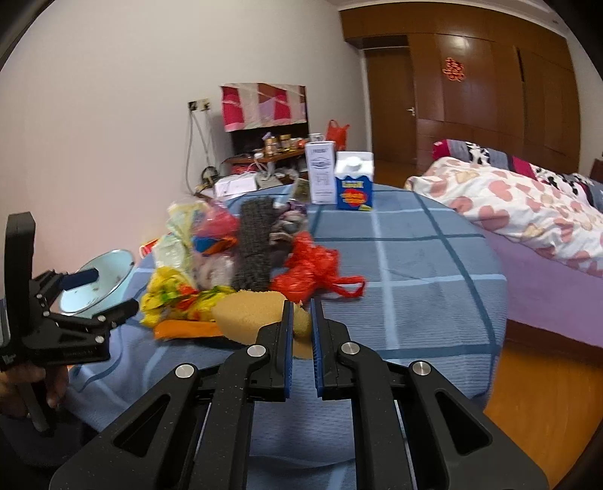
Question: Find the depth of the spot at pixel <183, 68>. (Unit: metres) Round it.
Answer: 1.13 metres

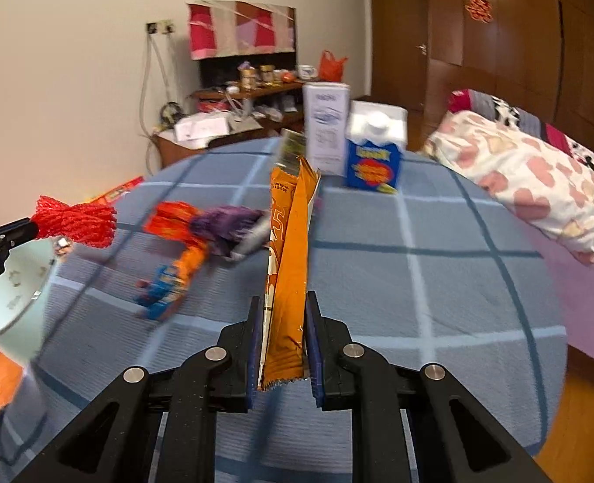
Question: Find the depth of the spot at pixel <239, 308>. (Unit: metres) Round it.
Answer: 0.21 metres

